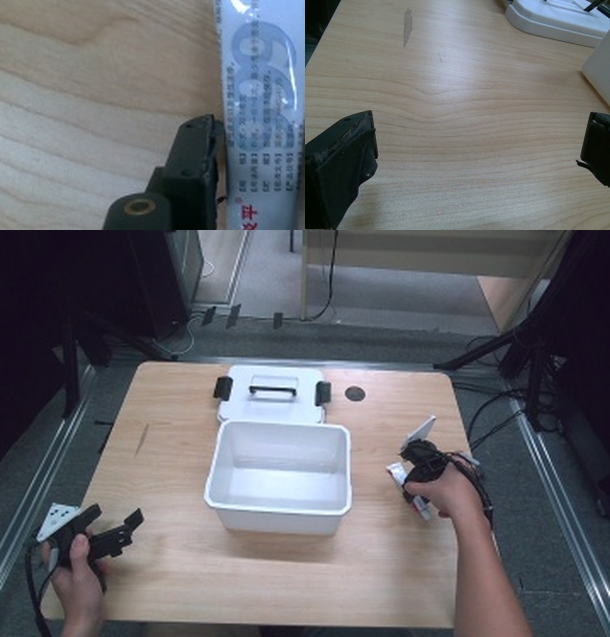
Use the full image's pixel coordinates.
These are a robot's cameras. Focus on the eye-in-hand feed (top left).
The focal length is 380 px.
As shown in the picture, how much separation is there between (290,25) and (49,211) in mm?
95

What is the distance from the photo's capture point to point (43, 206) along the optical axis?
128 millimetres

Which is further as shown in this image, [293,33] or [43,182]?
[43,182]

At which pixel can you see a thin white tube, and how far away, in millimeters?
(266,92), 79 millimeters

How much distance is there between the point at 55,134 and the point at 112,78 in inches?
0.98

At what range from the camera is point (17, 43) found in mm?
116

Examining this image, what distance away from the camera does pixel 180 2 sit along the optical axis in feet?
0.337

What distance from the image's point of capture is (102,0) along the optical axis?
0.107m

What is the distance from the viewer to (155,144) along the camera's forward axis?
115mm

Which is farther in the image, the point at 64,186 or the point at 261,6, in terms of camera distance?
the point at 64,186

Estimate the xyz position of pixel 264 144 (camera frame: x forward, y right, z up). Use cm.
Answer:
(8.1, 2.5, -0.7)

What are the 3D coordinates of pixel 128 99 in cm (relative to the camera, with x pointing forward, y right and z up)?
(11.3, -0.6, 0.4)

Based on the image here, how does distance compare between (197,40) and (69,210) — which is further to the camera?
(69,210)

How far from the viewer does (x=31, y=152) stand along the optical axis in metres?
0.124

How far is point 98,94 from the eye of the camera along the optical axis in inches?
4.51

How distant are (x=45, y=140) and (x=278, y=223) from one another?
0.074 metres

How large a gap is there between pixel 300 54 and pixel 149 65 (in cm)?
4.6

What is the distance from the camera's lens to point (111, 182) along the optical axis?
0.398 feet
